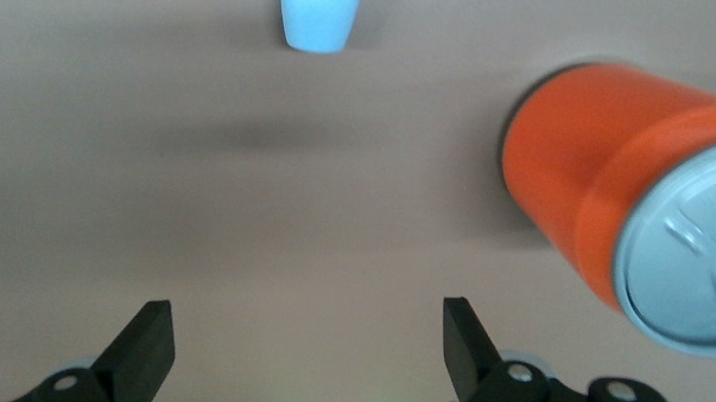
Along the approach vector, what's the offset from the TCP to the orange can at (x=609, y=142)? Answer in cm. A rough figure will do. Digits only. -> 17
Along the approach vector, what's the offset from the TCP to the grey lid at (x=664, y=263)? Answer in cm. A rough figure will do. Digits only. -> 13
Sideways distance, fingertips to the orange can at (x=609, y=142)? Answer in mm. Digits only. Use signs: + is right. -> +209
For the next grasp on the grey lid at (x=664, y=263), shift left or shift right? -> right
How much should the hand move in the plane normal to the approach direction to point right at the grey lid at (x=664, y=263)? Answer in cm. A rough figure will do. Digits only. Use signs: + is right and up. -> +23, -4
